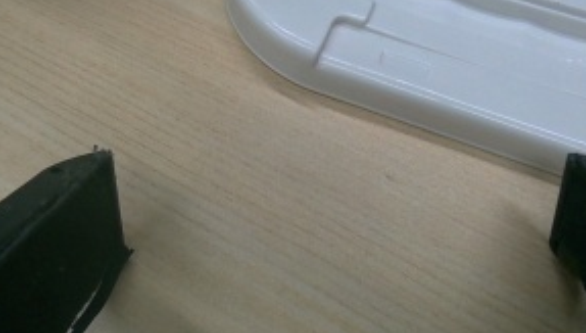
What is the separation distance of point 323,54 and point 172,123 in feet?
0.13

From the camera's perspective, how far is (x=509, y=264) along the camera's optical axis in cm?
9.5

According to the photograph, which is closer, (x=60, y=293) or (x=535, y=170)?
(x=60, y=293)

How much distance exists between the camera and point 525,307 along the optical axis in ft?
0.30

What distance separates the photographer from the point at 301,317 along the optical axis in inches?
3.60

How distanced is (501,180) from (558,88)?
2.6cm

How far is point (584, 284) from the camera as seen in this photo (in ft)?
0.27

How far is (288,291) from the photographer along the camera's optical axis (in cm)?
9.4

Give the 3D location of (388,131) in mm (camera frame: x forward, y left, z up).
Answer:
(108, -23, 9)

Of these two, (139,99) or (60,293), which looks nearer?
(60,293)

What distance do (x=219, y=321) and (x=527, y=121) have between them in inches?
3.11

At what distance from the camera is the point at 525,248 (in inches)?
3.81

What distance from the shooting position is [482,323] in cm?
9.1

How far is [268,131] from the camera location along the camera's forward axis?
0.11 m

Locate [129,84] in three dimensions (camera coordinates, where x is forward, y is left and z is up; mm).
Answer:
(115, 43, 21)

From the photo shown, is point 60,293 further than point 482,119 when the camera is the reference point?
No

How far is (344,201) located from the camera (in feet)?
0.33

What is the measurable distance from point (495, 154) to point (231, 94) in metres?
0.07

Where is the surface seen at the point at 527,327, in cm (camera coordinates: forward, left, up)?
(9.0, -4.7, -3.2)
